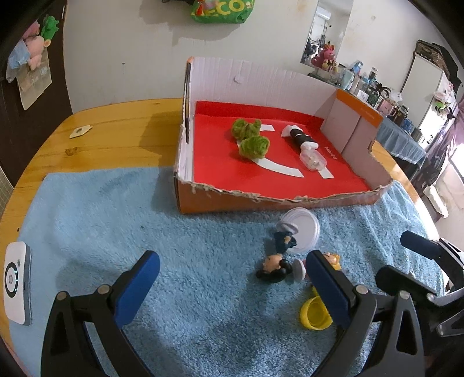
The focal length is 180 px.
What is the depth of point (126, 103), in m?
0.317
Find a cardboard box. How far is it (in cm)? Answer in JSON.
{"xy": [350, 122], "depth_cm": 24.4}
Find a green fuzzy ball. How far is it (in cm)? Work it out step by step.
Position in the image: (255, 147)
Opposite edges: (239, 148), (269, 146)
Apparent size = sqrt((269 - 239)**2 + (148 - 146)**2) = 30 px
Actual size ~ 3.6 cm
Distance = focal length * actual size / apparent size = 180 * 3.6 / 30 = 21.6 cm
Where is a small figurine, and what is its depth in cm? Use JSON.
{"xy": [276, 267], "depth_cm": 12.5}
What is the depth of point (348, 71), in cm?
74.8
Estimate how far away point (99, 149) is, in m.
0.209
